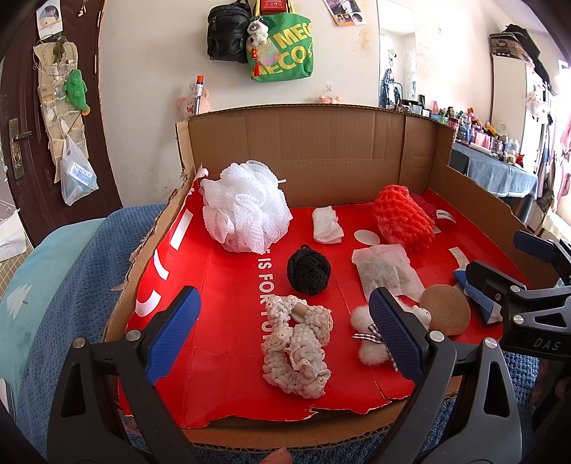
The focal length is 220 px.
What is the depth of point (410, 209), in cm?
20.1
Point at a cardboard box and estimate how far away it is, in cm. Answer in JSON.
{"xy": [335, 154], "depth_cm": 26.3}
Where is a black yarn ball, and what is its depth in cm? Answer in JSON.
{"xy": [308, 266], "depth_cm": 16.6}
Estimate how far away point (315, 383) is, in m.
0.093
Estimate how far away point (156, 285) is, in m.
0.138
